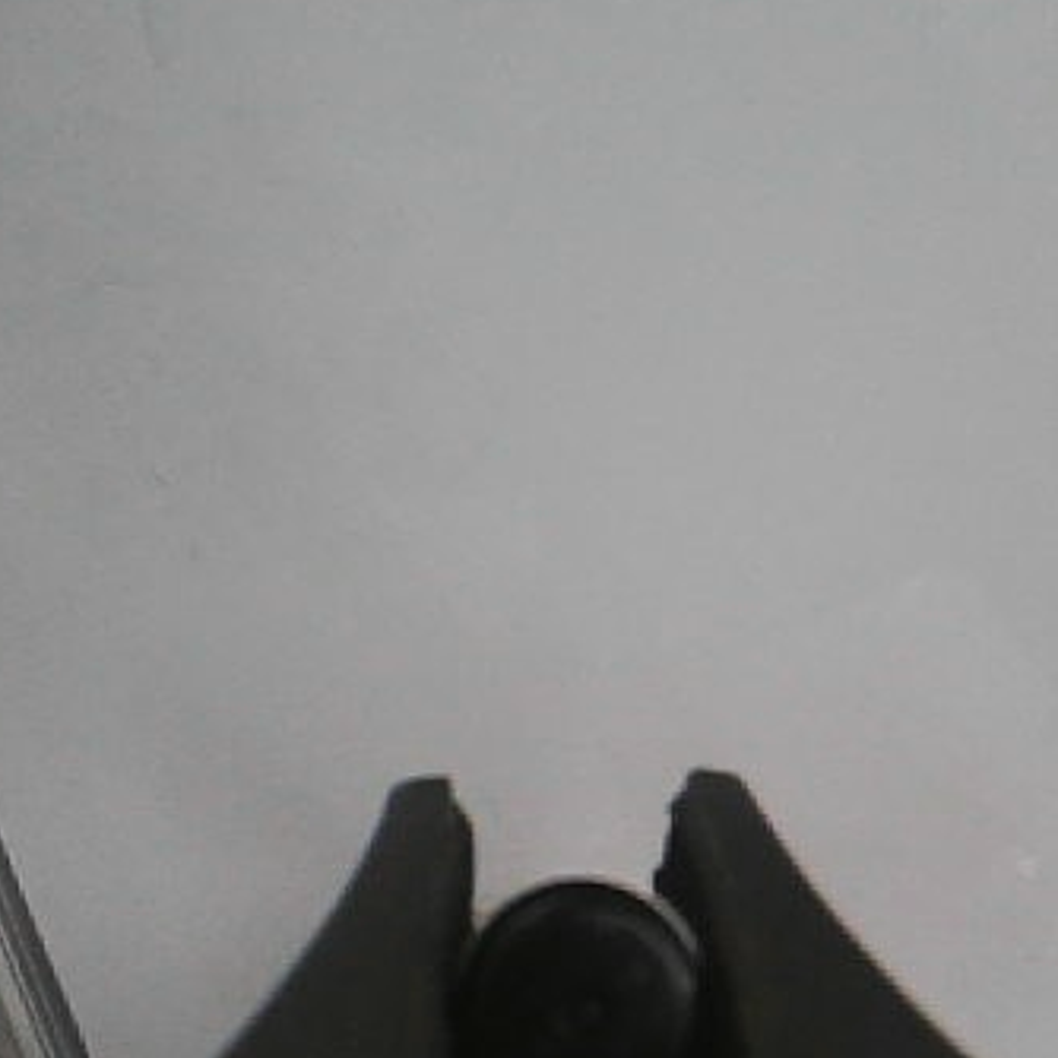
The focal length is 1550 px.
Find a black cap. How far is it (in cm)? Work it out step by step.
Pixel: (578, 977)
Endpoints: (462, 974), (685, 1048)
Size in pixels = sqrt((685 - 462)^2 + (1048 - 974)^2) = 235 px
True size: about 1.3 cm
Distance from the camera = focal length * true size / size in pixels = 1550 * 1.3 / 235 = 8.6 cm
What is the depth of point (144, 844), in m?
0.261
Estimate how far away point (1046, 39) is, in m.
0.190
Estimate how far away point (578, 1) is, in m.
0.227
